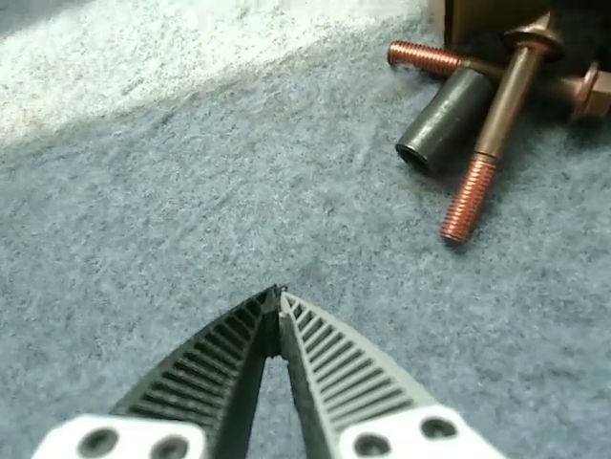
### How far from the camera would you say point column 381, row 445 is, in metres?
0.073 metres

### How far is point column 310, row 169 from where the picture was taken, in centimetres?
16.7 centimetres

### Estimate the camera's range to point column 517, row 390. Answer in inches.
5.2 inches

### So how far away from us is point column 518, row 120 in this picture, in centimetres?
15.1 centimetres

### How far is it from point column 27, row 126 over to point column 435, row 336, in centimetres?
21.0 centimetres

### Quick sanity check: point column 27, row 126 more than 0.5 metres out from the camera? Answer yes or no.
No

